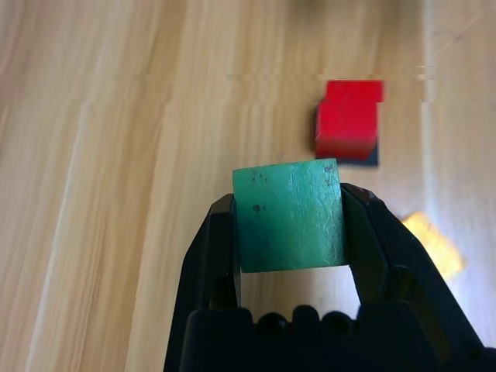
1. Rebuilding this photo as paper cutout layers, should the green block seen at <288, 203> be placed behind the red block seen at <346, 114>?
no
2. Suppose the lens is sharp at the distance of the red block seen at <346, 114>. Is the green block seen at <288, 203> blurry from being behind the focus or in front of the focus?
in front of the focus
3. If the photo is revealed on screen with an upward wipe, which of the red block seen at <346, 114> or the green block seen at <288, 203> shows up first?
the green block
